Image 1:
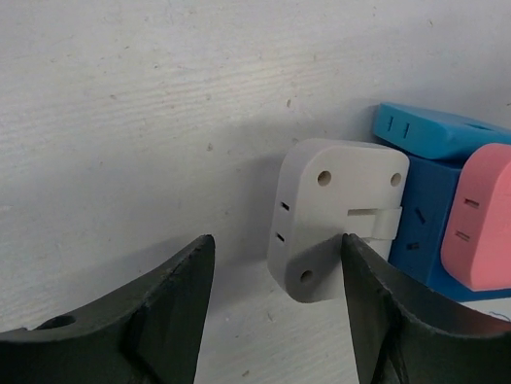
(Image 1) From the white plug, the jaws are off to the left as seen in the photo.
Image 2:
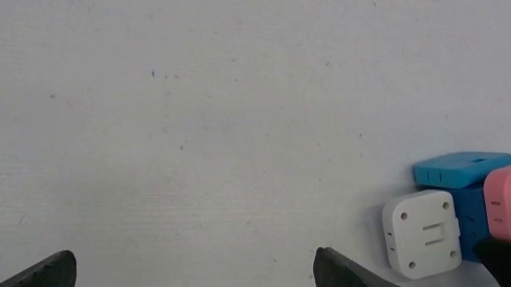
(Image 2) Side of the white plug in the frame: right.
